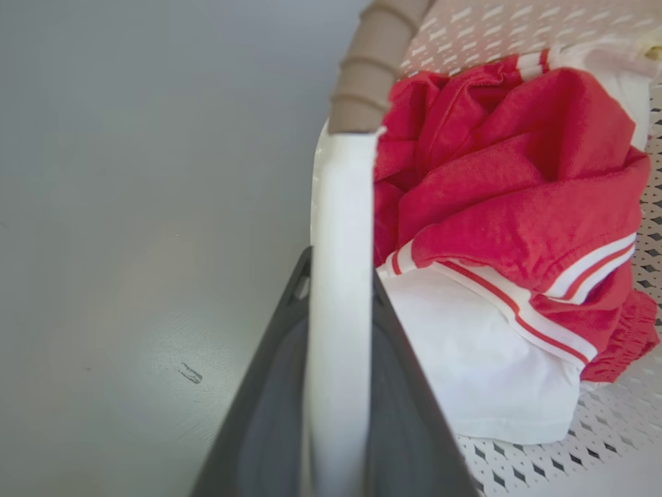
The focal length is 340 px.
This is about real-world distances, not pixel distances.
- Please give distance of the spot at (23, 115) from the spot at (235, 80). Reply in plain English.
- Straight-line distance, the spot at (23, 115) to the spot at (235, 80): 12.0 cm.
- how far away is the spot at (53, 188) from the camera in this shot
Reply in plain English.
- The spot at (53, 188) has a depth from the camera of 17.7 cm.
- how far the spot at (436, 276) from the spot at (614, 223)
Reply in plain English.
- Going straight from the spot at (436, 276) to the spot at (614, 223) covers 7.0 cm.
